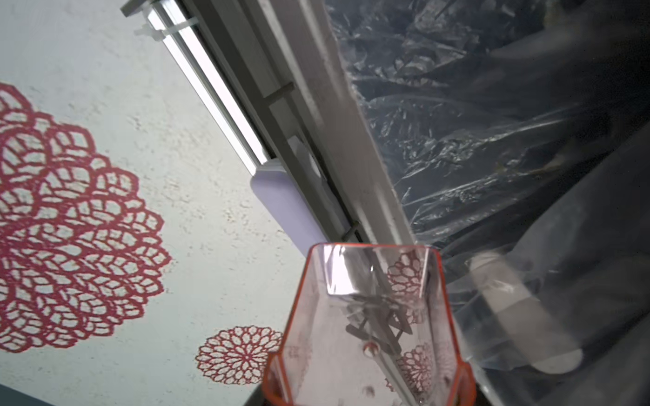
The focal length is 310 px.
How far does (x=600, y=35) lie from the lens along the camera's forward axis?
134 mm

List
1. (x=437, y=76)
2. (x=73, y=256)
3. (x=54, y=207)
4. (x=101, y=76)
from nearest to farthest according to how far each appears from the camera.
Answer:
(x=437, y=76)
(x=101, y=76)
(x=54, y=207)
(x=73, y=256)

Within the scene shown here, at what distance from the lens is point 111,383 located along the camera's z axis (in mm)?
573

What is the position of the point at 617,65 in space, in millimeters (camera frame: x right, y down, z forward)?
(136, -60, 131)

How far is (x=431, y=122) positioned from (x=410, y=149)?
0.022m

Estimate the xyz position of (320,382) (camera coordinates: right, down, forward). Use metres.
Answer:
(-0.001, 0.055, 0.100)

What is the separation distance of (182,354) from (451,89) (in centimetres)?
58.2

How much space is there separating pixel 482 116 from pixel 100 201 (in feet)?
1.399

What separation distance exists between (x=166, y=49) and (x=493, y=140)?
1.048 ft

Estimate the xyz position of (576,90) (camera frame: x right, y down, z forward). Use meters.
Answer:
(0.125, -0.052, 0.143)

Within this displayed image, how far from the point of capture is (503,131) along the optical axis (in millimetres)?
163

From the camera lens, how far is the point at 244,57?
0.792ft

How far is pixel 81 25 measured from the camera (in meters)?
0.326

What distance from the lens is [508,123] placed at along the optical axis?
0.160m

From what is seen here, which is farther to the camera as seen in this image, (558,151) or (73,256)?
(73,256)

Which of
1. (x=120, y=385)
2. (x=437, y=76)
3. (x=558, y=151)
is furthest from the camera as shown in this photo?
(x=120, y=385)

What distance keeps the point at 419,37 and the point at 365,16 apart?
0.033m

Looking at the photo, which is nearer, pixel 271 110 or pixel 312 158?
pixel 271 110

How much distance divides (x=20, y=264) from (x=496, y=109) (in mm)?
553

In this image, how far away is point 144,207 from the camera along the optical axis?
0.420 m

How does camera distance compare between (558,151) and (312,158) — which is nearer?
(558,151)

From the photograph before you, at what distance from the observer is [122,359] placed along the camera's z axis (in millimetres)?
546

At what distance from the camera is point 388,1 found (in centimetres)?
16.7
